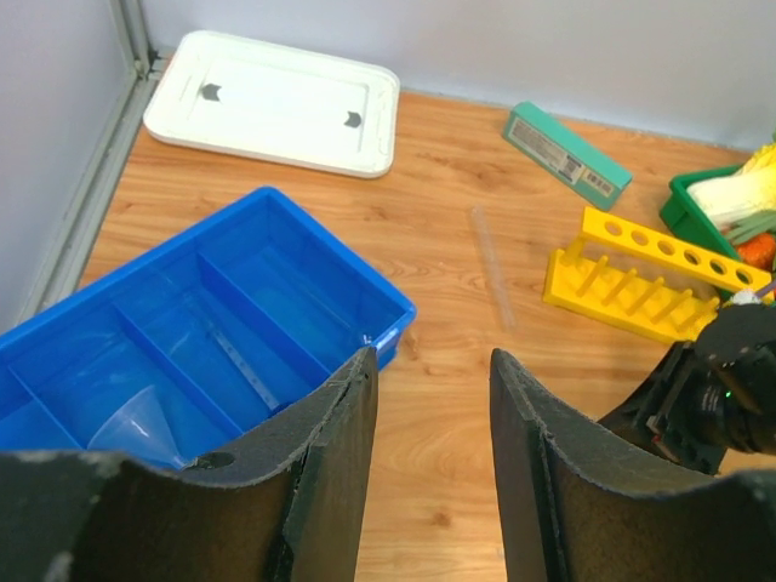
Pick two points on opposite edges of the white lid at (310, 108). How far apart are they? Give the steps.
True size ≈ 29.6 cm
Edges: (161, 82), (395, 123)
Apparent size = √((395 - 161)² + (123 - 82)²) = 238 px
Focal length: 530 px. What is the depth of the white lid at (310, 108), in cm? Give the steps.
Distance from the camera = focal length · true size / apparent size = 530 · 29.6 / 238 = 65.9 cm
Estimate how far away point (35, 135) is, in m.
0.502
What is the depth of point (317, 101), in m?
0.705
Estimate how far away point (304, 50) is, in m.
0.733
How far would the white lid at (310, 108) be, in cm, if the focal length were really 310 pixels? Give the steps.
Distance from the camera = focal length · true size / apparent size = 310 · 29.6 / 238 = 38.6 cm
